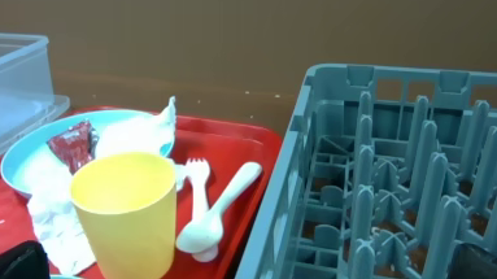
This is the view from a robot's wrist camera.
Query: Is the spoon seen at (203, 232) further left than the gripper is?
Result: yes
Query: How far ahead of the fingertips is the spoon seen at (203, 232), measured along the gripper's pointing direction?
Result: That'd be 0.196m.
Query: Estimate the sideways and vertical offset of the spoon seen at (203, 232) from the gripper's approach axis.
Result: The gripper should go 0.039m to the left and 0.162m down.
